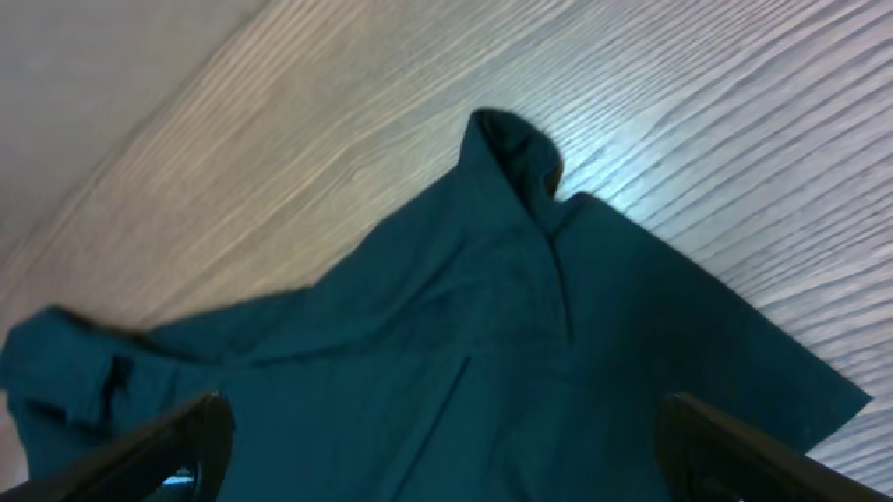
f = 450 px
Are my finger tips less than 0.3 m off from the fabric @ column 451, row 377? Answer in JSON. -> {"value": true}
